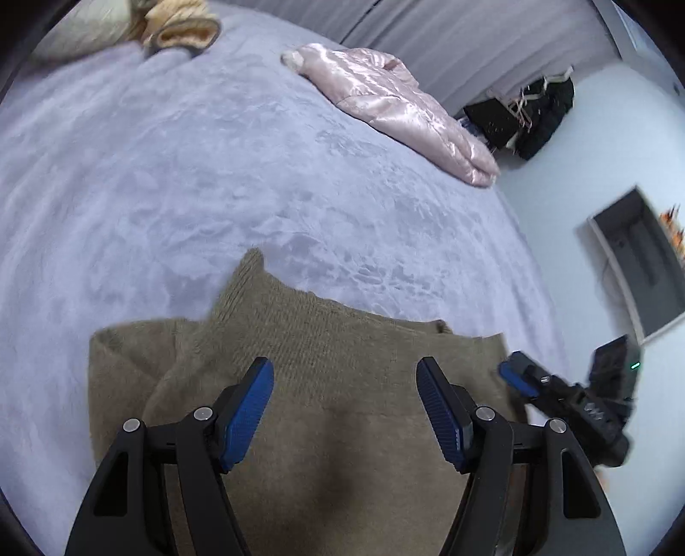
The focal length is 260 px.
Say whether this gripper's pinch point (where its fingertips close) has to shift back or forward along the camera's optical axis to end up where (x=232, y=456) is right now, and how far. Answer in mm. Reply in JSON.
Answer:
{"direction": "back", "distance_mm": 67}

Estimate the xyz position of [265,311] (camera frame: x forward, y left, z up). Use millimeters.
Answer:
(165, 51, -13)

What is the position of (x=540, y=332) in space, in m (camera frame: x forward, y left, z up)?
(0.459, -0.431, -0.088)

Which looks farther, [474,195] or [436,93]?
[436,93]

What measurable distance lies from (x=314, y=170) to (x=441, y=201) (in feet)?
0.795

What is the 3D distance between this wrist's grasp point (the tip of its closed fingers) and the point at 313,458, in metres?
0.069

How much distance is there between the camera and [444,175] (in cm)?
50.0

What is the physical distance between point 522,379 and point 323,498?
17.6 cm

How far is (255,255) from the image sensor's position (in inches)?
6.85

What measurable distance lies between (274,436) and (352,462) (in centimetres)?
5.5

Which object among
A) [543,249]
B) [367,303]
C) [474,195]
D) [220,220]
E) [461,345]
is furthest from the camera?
[543,249]

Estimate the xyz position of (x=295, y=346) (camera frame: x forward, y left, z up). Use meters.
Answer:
(0.168, 0.032, -0.035)

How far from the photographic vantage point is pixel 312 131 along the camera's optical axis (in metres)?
0.295

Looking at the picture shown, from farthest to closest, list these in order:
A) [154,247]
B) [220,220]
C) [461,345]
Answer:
[461,345]
[220,220]
[154,247]

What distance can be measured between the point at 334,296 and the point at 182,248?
121 millimetres

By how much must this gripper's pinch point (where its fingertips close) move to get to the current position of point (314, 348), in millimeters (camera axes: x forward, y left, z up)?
(45, 20, -4)

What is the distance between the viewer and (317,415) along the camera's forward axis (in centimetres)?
15.5

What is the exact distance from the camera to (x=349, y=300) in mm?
215

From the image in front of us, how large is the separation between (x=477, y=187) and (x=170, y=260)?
74.9cm

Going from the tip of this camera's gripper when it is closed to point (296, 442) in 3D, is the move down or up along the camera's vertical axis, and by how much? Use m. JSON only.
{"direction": "down", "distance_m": 0.055}

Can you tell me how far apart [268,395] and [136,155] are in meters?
0.218

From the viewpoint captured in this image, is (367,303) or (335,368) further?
(367,303)

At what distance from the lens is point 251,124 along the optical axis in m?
0.239

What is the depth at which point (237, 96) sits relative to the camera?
9.73 inches

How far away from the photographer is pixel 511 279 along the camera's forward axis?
1.502 feet

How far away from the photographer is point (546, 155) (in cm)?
117.9

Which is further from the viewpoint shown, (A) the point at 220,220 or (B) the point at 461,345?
(B) the point at 461,345
